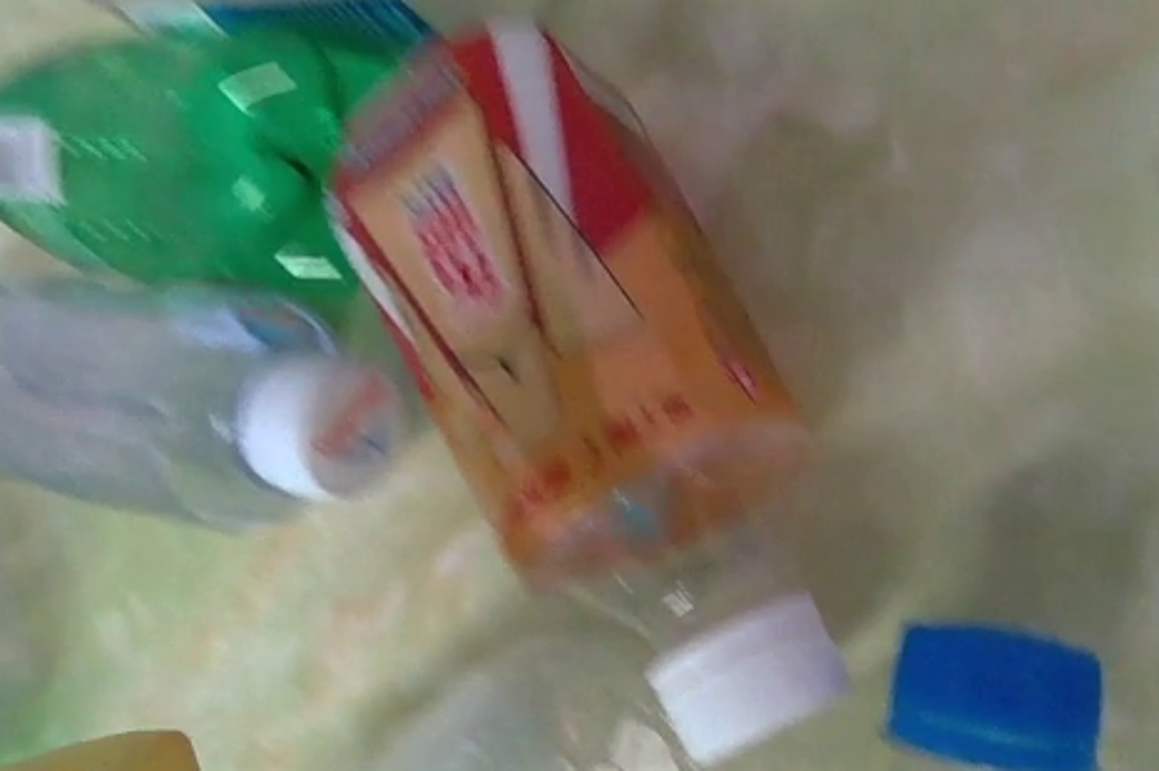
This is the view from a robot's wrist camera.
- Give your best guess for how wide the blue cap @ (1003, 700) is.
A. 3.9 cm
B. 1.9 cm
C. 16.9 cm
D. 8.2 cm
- B
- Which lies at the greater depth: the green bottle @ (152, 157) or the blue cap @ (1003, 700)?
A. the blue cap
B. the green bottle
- B
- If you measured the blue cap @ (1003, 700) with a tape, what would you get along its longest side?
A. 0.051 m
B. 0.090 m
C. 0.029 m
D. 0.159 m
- C
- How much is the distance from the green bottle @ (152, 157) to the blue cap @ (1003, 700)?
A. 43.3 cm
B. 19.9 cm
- B
